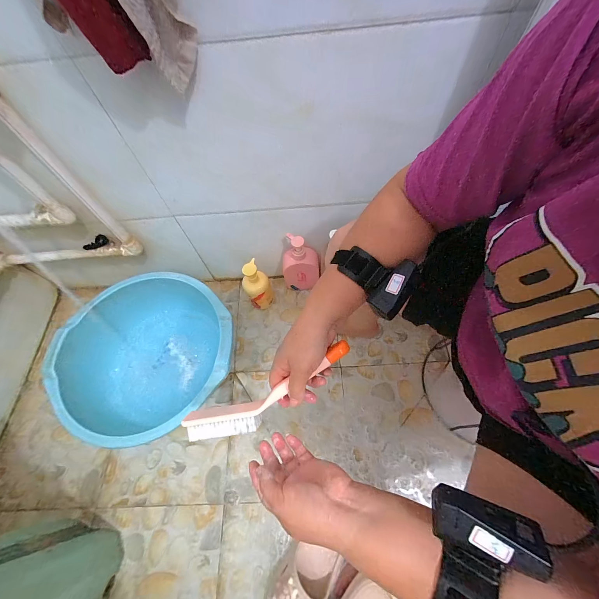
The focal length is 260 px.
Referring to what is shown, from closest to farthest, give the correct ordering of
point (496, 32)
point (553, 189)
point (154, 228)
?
point (553, 189), point (496, 32), point (154, 228)

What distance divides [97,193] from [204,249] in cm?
26.6

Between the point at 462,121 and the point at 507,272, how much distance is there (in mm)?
144

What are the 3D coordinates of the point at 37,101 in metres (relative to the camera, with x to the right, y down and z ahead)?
(-0.401, -0.303, 0.402)

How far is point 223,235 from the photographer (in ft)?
2.305

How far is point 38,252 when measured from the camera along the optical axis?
0.671 meters

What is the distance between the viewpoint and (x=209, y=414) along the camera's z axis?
342mm

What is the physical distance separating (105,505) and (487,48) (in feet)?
3.719

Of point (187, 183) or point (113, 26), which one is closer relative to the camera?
point (113, 26)

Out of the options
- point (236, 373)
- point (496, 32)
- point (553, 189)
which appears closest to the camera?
point (553, 189)

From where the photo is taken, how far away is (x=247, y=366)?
755 mm

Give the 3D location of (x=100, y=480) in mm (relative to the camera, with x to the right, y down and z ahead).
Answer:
(-485, 442, 644)

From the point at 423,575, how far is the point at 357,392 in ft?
1.679

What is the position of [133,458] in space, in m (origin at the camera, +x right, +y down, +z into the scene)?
(-0.418, 0.402, 0.665)

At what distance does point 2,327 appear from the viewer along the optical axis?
750 mm

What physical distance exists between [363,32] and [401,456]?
798 mm

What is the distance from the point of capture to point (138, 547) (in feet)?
1.909

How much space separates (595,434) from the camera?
166 millimetres

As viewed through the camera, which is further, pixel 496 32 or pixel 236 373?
pixel 236 373

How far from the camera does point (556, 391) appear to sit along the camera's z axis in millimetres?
190

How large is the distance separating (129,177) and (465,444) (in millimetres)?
943

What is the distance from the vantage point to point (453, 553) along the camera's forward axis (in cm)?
19.3

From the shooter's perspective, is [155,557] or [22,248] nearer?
[155,557]
